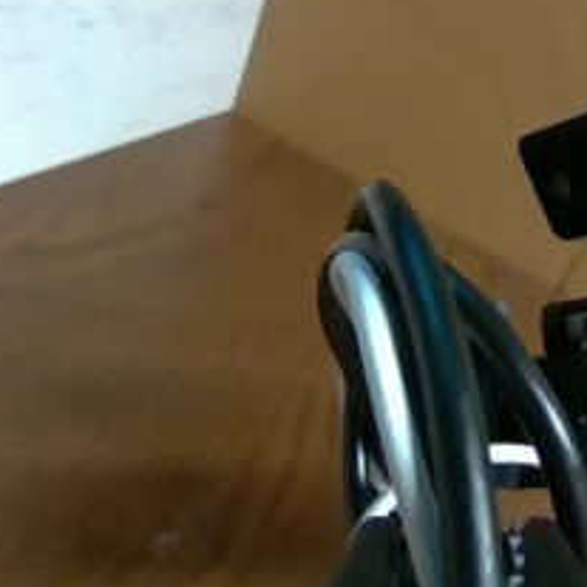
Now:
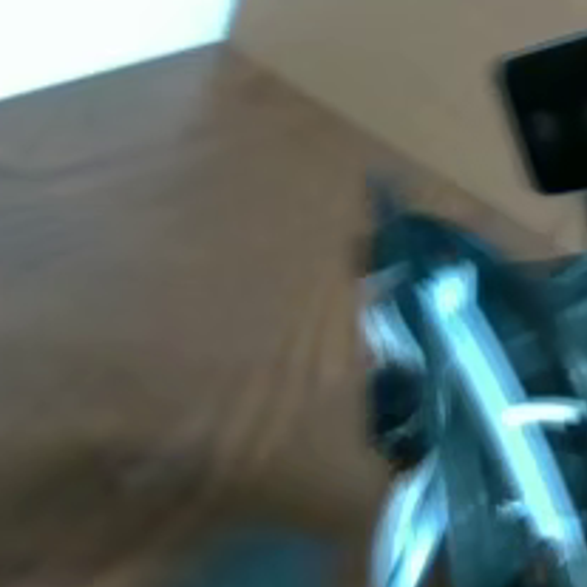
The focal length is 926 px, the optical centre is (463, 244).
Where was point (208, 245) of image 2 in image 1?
[225, 311]
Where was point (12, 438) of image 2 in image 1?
[45, 507]
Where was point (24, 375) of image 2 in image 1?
[53, 446]
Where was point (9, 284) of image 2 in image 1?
[37, 358]
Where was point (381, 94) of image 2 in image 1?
[387, 156]
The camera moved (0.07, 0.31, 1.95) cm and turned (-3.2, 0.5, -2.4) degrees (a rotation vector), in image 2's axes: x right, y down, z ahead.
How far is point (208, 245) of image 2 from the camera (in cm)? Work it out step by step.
Same point in image 1: (225, 311)
Lens distortion: small
Without the rotation = (225, 311) rotated by (3.2, -0.5, 2.4) degrees = (215, 249)
Disparity in x = 215 − 208 = 7 px, too small to triangulate
Depth ≈ 68.2 cm
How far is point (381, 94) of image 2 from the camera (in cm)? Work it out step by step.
Same point in image 1: (387, 156)
Lens distortion: small
Without the rotation = (387, 156) rotated by (3.2, -0.5, 2.4) degrees = (383, 100)
Disparity in y = 100 − 94 = 6 px, too small to triangulate
Depth ≈ 94.8 cm
